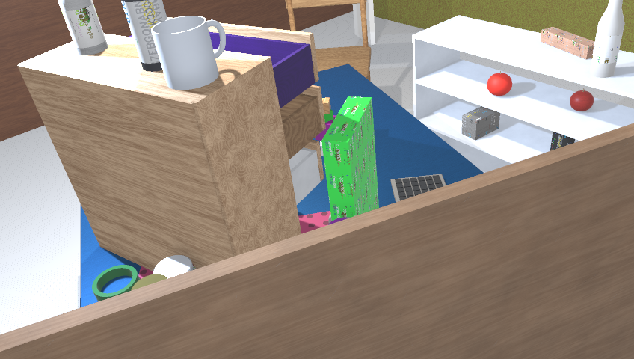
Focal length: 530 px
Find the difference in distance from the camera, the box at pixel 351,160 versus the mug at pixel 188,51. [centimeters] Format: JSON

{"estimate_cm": 20.9}

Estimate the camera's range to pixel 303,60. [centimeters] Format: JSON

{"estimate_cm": 102.5}

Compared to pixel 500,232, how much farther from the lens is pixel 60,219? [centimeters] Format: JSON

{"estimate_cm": 208.4}

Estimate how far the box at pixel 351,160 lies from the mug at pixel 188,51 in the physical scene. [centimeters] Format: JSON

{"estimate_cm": 36.9}

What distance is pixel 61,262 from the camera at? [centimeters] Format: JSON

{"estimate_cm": 238.1}

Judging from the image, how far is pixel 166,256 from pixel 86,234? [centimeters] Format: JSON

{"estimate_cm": 34.8}

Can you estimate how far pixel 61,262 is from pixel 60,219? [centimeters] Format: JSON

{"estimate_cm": 35.8}

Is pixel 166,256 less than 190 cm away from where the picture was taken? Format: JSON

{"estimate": true}

